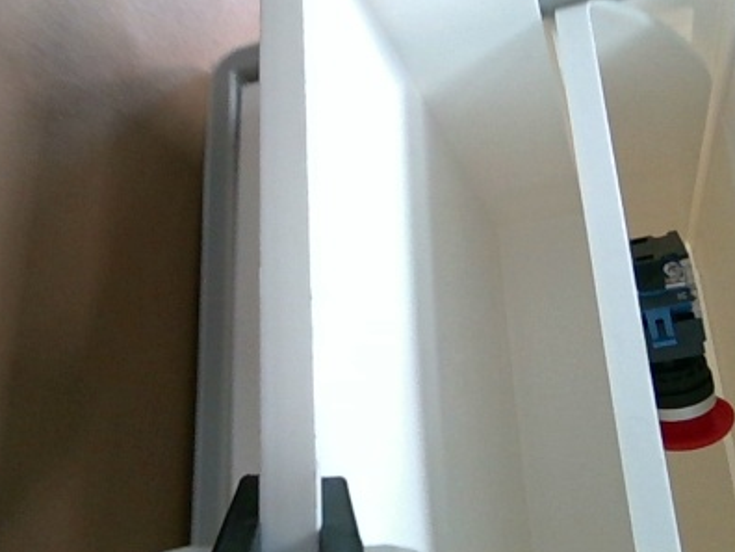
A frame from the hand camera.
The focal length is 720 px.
Seen from the camera, point (492, 348) lies at a depth of 34.7 centimetres.
The camera sees point (427, 93) at a depth of 31.0 centimetres.
Of point (613, 58) and point (361, 433), the one in front from the camera's view is point (361, 433).
